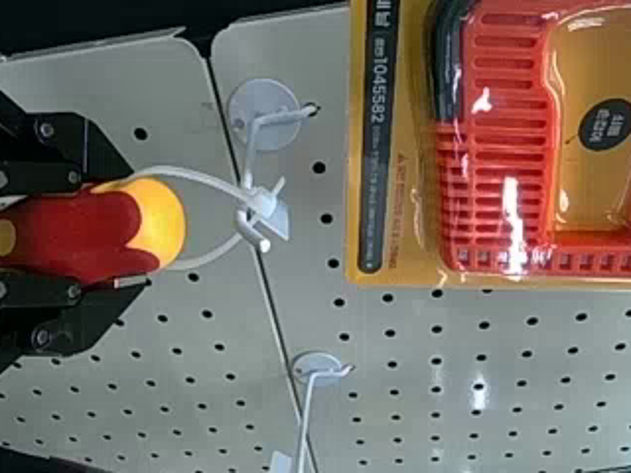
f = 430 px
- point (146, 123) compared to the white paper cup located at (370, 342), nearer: white paper cup not visible
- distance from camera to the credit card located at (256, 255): no credit card in view
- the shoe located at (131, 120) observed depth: not found
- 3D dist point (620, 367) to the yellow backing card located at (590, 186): 21.5 cm
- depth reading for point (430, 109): 11.4 cm
